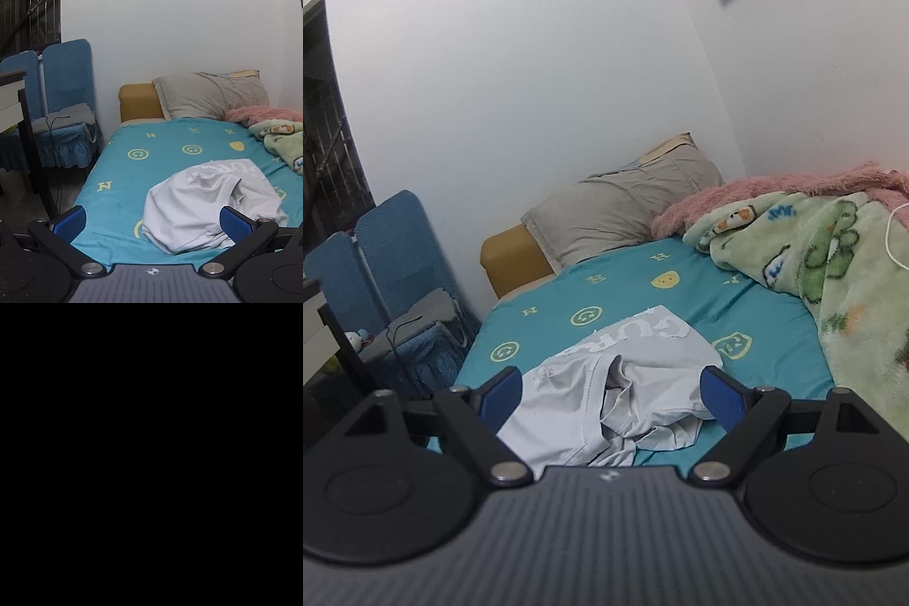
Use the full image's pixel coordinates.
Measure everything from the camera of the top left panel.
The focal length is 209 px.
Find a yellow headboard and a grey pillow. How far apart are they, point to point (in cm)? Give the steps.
Yellow headboard: pixel (138, 100), depth ≈ 121.6 cm
Grey pillow: pixel (210, 94), depth ≈ 110.5 cm
Gap across the image ≈ 41.4 cm
Depth gap = 121.6 - 110.5 = 11.1 cm
Distance = sqrt(gap across the image^2 + depth gap^2) = sqrt(41.4^2 + 11.1^2) = 42.9 cm
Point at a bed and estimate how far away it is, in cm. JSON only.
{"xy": [123, 164], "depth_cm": 70.6}
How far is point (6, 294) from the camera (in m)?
0.038
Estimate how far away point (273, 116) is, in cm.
82.1
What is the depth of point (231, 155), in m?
0.752
